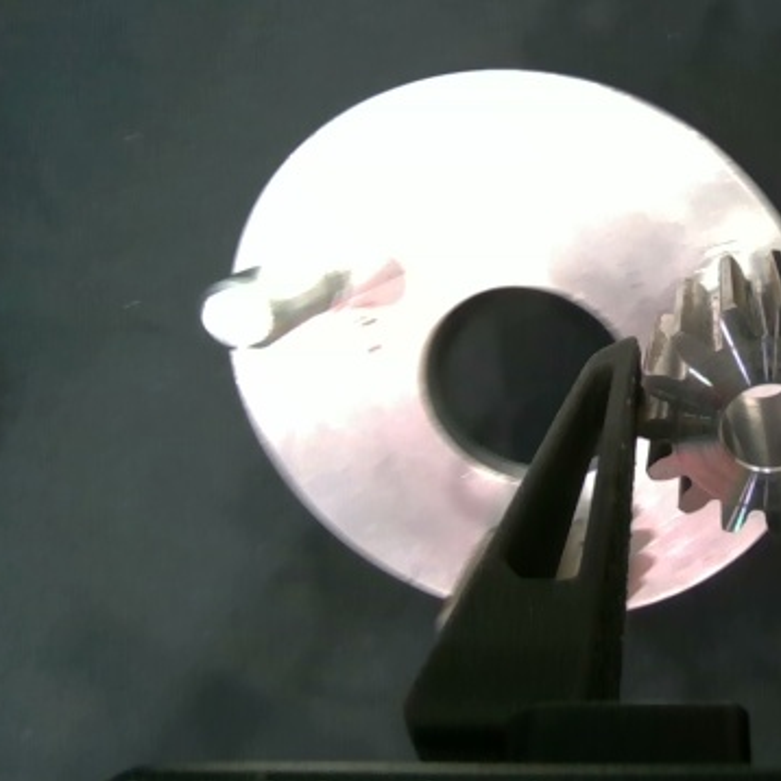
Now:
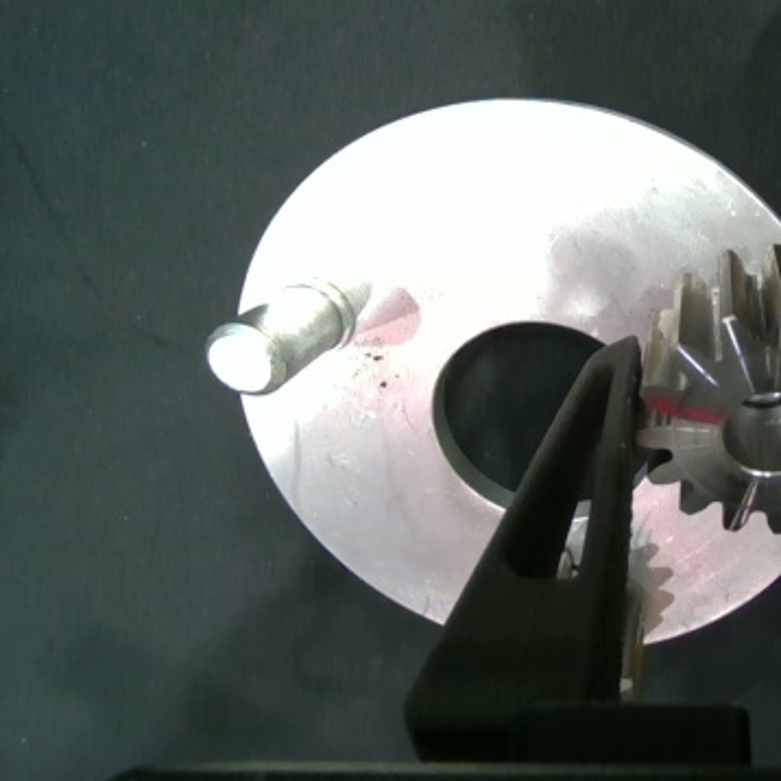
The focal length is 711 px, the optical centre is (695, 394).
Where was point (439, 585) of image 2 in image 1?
[429, 551]
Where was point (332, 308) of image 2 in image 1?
[323, 276]
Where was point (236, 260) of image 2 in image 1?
[226, 241]
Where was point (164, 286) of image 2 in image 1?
[157, 270]
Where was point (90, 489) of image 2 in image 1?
[87, 476]
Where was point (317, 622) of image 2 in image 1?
[312, 600]
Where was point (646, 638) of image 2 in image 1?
[632, 595]
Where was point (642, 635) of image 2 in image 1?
[627, 592]
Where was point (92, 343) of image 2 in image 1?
[88, 329]
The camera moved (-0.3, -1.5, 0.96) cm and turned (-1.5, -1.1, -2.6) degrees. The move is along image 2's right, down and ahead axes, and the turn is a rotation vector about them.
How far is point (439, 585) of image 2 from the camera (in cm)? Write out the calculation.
In image 1: (429, 551)
Lens distortion: small
With the camera's turn undone = (429, 551) rotated by (1.5, 1.1, 2.6) degrees = (439, 519)
Parallax in y = 519 - 585 = -66 px
Pixels from centre = 519 - 394 = 125 px
Depth = (focal length · move down - pixels from centre · move ahead) / parallax = (711 · (-1.5) - 125 · 0.96) / (-66) = (-1066.5 - 120) / (-66) = -1186.5 / (-66) = 18.0 cm
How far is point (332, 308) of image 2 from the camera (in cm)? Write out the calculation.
In image 1: (323, 276)
Lens distortion: small
With the camera's turn undone = (323, 276) rotated by (1.5, 1.1, 2.6) degrees = (345, 242)
Parallax in y = 242 - 308 = -66 px
Pixels from centre = 242 - 394 = -152 px
Depth = (focal length · move down - pixels from centre · move ahead) / parallax = (711 · (-1.5) - (-152) · 0.96) / (-66) = (-1066.5 - (-145.92)) / (-66) = -920.58 / (-66) = 13.9 cm
